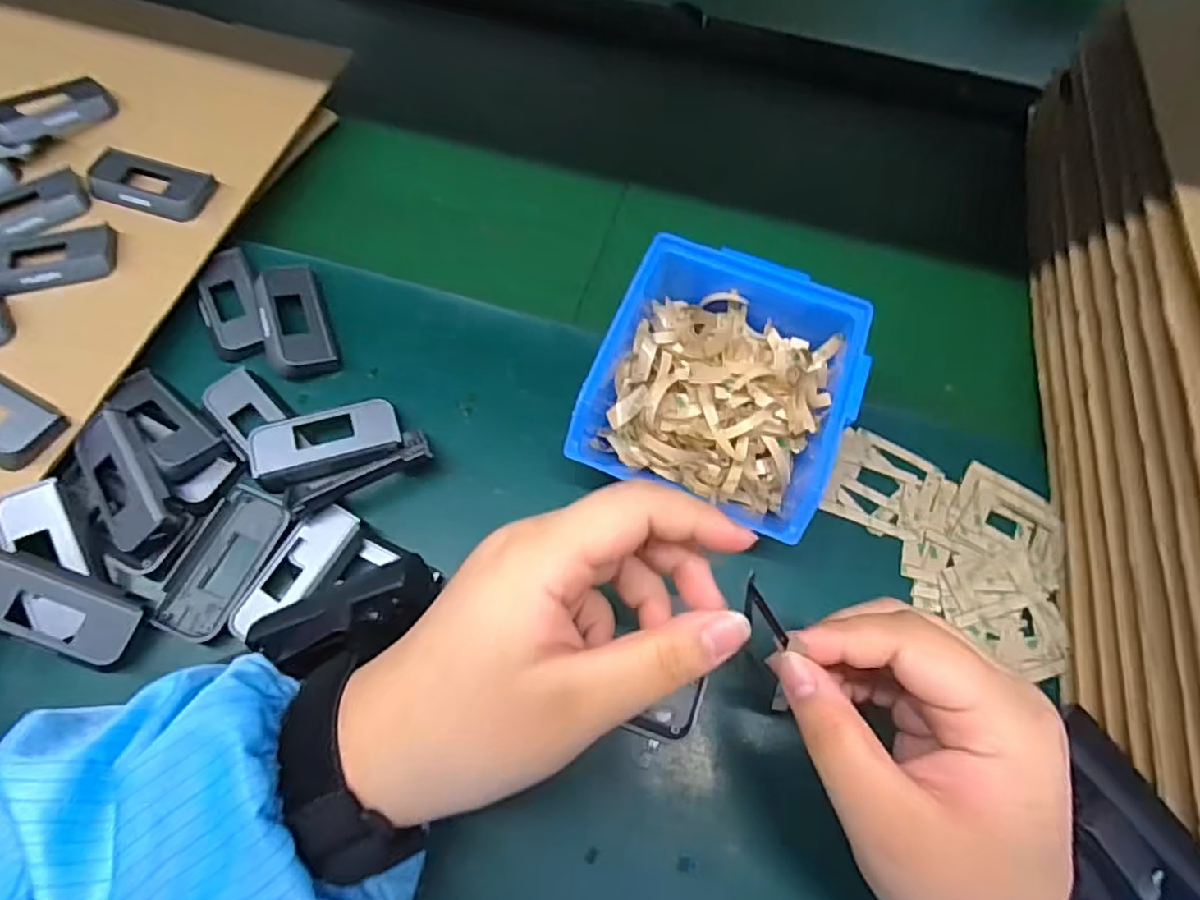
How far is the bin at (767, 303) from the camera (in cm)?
33.8
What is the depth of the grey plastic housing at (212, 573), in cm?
32.0
